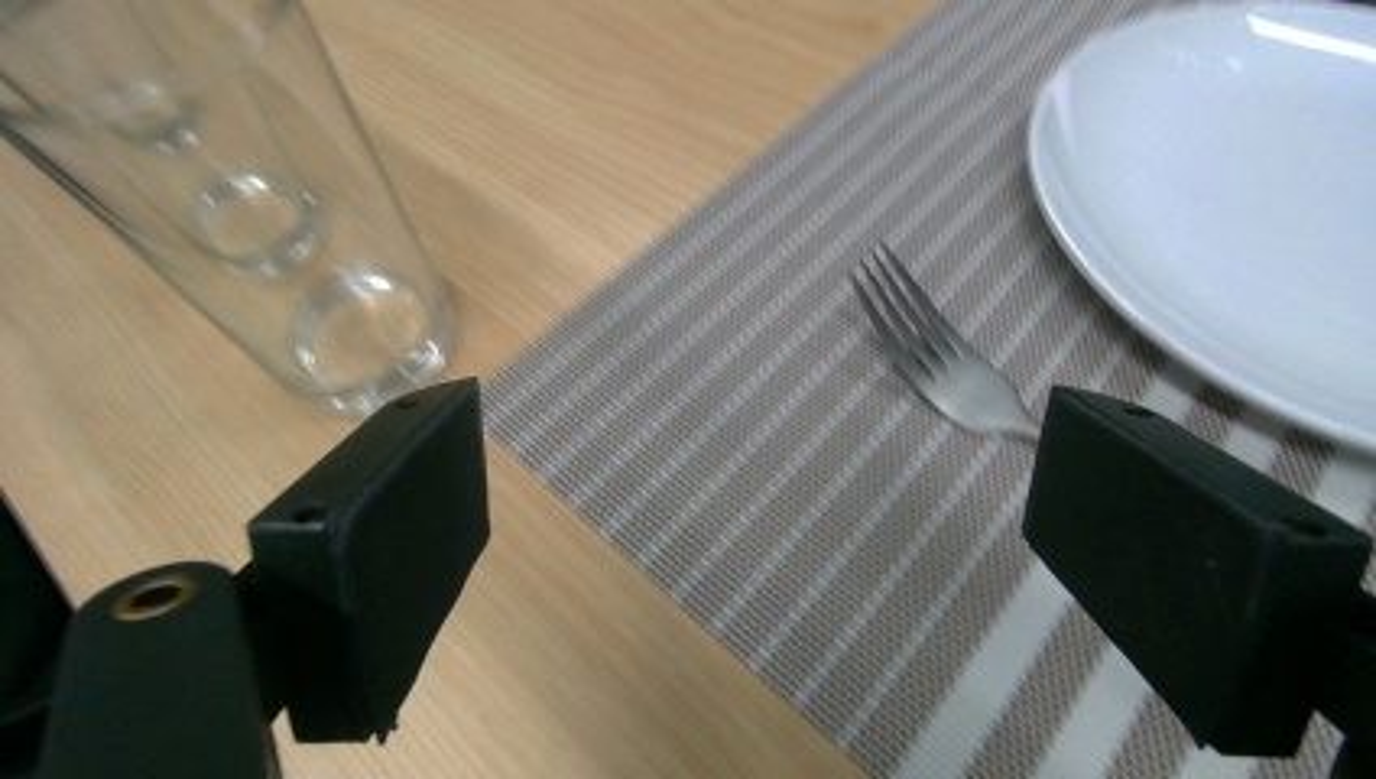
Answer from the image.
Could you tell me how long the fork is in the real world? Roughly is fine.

Looks like 3 in.

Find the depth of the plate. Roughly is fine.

Its depth is about 9 in.

